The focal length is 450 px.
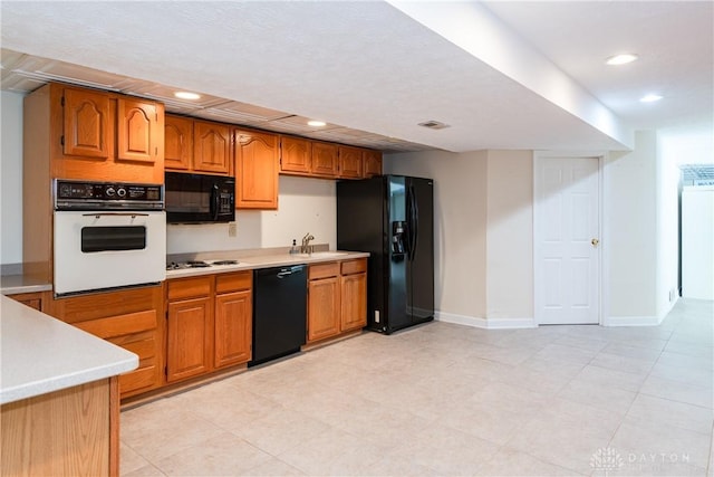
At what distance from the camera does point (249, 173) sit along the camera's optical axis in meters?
4.10

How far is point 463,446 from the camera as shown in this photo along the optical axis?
258cm

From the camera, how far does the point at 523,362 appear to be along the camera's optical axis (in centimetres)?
404

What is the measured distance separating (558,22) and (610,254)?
3795mm

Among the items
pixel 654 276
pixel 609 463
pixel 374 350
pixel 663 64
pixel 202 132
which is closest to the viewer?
pixel 609 463

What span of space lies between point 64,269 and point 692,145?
282 inches

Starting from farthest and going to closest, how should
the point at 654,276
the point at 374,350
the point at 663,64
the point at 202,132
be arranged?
the point at 654,276
the point at 374,350
the point at 202,132
the point at 663,64

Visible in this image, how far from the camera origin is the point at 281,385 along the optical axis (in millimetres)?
3486

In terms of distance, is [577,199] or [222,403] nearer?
[222,403]

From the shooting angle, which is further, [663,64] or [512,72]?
[663,64]

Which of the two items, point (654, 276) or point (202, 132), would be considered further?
point (654, 276)

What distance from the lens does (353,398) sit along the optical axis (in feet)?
10.7

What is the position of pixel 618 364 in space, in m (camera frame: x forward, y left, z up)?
(3.96, -2.30, -1.11)

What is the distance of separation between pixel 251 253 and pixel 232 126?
1276 millimetres

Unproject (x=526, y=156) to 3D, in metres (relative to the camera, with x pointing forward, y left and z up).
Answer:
(5.26, -1.97, 0.95)

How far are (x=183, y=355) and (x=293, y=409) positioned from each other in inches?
37.7

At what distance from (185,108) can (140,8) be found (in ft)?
6.17

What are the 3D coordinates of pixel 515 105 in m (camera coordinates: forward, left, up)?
(3.04, -1.07, 0.90)

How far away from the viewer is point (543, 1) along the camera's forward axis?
2.10 metres

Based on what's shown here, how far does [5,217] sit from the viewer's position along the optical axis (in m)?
3.01

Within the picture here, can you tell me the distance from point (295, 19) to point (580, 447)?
8.70 feet

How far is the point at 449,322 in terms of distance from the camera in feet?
18.3

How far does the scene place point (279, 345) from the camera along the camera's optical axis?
405cm
